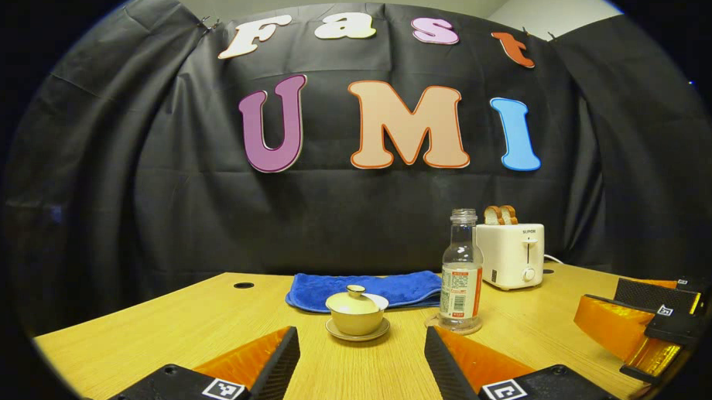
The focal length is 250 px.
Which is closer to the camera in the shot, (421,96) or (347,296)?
(347,296)

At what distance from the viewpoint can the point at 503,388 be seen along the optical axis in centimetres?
5.2

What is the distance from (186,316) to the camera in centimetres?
31.1

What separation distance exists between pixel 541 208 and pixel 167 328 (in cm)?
100.2

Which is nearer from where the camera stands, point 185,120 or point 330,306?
point 330,306

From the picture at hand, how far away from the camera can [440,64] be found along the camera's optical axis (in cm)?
69.3

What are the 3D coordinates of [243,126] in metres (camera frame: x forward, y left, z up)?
(0.705, 0.357, 0.275)

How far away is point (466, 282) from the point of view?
0.285m

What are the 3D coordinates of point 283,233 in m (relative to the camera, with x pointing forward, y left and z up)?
(0.682, 0.208, -0.105)

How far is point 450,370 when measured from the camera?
0.266 ft

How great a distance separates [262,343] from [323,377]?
0.486 ft

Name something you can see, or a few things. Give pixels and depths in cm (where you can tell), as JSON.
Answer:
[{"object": "white toaster", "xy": [510, 255], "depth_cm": 43.8}, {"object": "wooden table", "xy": [162, 329]}, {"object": "folded blue towel", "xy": [395, 287], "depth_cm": 46.0}, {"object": "teacup", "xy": [354, 320], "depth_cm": 27.6}, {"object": "round coaster", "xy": [469, 328], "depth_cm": 28.3}, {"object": "water bottle", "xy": [462, 269]}]

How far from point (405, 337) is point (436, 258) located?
1.341 feet

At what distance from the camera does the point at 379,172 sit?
0.675 m

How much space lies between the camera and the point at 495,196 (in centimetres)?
65.8

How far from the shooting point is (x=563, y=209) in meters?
0.639

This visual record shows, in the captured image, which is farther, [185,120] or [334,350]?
[185,120]

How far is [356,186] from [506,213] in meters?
0.402
